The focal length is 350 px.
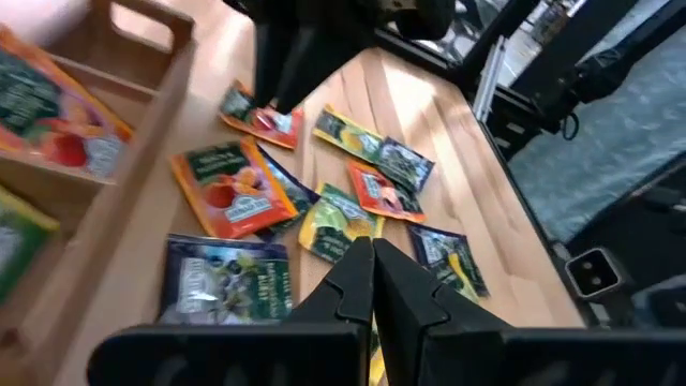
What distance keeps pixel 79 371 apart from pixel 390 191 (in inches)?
10.35

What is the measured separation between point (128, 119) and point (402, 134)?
1.010 ft

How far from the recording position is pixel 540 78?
2.15 meters

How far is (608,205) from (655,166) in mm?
306

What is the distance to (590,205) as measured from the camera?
2.16 m

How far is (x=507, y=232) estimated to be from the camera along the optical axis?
40.7 centimetres

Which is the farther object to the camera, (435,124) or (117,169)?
(435,124)

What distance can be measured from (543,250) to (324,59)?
35.6 cm

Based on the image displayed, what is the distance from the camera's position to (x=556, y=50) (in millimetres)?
2034

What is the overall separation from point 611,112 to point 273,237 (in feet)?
8.60

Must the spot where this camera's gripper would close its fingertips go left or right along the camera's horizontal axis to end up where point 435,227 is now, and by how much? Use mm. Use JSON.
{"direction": "right", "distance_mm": 80}

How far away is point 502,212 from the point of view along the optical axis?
433mm

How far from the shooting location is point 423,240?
12.52 inches

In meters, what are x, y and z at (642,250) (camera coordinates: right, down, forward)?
(1.429, 0.262, 1.651)

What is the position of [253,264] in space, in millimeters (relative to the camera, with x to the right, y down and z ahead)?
(-59, 44, 223)

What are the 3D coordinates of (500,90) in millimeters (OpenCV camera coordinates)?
(325, -221, 725)

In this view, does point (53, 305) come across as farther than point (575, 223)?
No

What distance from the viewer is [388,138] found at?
1.349ft

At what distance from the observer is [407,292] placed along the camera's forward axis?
0.07 metres

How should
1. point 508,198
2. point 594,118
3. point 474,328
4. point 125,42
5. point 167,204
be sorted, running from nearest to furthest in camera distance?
point 474,328, point 167,204, point 125,42, point 508,198, point 594,118

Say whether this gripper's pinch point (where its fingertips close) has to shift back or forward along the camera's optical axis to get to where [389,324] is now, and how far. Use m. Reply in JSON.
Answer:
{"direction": "back", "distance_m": 0.029}

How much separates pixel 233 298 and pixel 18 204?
113 millimetres

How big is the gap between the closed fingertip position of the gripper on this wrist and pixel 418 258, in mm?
200

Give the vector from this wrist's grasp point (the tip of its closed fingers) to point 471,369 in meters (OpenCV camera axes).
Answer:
(0.006, 0.003, -0.066)

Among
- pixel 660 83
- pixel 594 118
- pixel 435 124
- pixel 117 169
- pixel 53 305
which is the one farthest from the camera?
pixel 594 118

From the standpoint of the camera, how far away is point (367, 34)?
22.4 cm

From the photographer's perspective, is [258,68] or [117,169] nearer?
[117,169]
